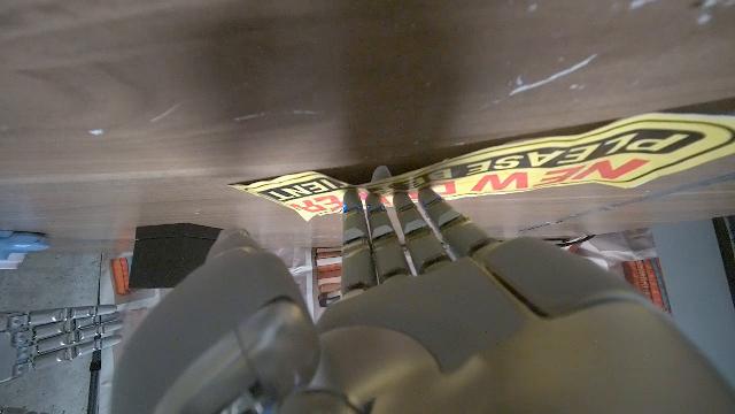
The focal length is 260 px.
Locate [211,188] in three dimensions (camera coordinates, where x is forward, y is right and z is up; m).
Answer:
(0.189, -0.111, 0.018)

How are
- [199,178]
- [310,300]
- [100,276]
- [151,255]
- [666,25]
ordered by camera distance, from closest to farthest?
1. [666,25]
2. [199,178]
3. [151,255]
4. [310,300]
5. [100,276]

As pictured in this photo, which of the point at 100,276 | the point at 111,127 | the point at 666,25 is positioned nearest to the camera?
the point at 666,25

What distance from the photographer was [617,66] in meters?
0.078

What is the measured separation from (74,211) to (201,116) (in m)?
0.271

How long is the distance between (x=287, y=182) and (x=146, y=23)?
4.30 inches

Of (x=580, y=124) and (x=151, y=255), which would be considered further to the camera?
(x=151, y=255)

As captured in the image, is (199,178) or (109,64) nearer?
(109,64)

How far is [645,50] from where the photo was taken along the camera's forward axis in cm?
7.3

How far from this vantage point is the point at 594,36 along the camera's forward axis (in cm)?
6.8

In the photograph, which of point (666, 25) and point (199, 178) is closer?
point (666, 25)

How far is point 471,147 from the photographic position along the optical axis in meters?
0.128

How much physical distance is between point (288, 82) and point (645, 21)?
97mm

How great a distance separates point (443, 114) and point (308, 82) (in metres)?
0.053

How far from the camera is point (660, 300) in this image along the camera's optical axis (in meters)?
0.557

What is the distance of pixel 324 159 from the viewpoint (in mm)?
139

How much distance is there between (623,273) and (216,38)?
870mm

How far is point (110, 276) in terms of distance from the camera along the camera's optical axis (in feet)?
2.736

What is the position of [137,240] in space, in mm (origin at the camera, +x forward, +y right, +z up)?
(343, -301, -33)

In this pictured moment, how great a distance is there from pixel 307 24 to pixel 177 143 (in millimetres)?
94

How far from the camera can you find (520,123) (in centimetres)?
10.7

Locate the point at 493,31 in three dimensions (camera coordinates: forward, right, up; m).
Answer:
(0.066, 0.034, 0.043)

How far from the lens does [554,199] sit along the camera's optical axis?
241 mm
